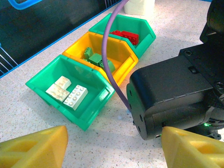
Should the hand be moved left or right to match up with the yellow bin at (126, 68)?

Right.

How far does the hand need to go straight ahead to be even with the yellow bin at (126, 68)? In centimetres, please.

28.1 cm.

